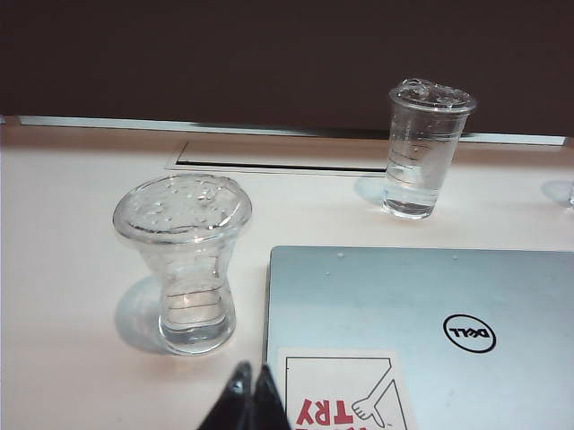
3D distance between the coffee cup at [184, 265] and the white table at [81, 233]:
0.255 m
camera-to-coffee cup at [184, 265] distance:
0.264 m
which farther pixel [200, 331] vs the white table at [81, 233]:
The white table at [81, 233]
